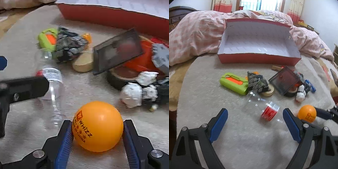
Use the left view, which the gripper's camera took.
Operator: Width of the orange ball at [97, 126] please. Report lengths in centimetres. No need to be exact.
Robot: about 4 centimetres
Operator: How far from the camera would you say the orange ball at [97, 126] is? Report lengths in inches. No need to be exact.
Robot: about 4 inches
